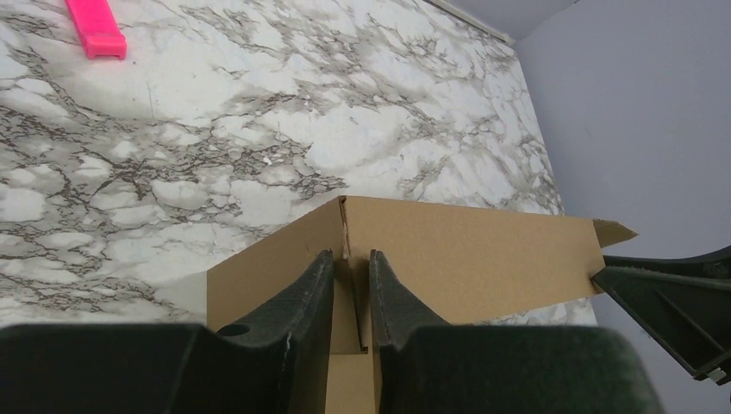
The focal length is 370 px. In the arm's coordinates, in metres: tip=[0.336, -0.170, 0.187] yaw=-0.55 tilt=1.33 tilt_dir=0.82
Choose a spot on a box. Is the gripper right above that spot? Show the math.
Box: pixel (490, 263)
Where the gripper would land: (253, 290)
Gap right in the picture ≈ 0.088 m
Gap up in the picture ≈ 0.010 m
Picture right, in the arm's axes = (cos(yaw), sin(yaw)) = (cos(-0.55), sin(-0.55)) = (0.853, -0.523)
Picture up, in the arm's axes = (-sin(yaw), cos(yaw)) = (0.523, 0.853)
Move = gap right × picture right + gap up × picture up = 0.088 × (0.853, -0.523) + 0.010 × (0.523, 0.853) = (0.080, -0.037) m
New position = tip + move = (0.336, -0.170) + (0.080, -0.037) = (0.416, -0.207) m
Length of the move = √(0.080² + (-0.037)²) = 0.088 m
Lined up (within 0.02 m)? 0.088 ≥ 0.02, so no
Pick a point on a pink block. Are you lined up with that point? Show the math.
Pink block: pixel (100, 34)
Where the gripper would land: (253, 290)
Gap right in the picture ≈ -0.110 m
Gap up in the picture ≈ 0.177 m
Picture right, in the arm's axes = (cos(yaw), sin(yaw)) = (cos(-0.55), sin(-0.55)) = (0.853, -0.523)
Picture up, in the arm's axes = (-sin(yaw), cos(yaw)) = (0.523, 0.853)
Move = gap right × picture right + gap up × picture up = -0.110 × (0.853, -0.523) + 0.177 × (0.523, 0.853) = (-0.001, 0.209) m
New position = tip + move = (0.336, -0.170) + (-0.001, 0.209) = (0.335, 0.039) m
Length of the move = √((-0.001)² + 0.209²) = 0.209 m
Lined up (within 0.02 m)? 0.209 ≥ 0.02, so no
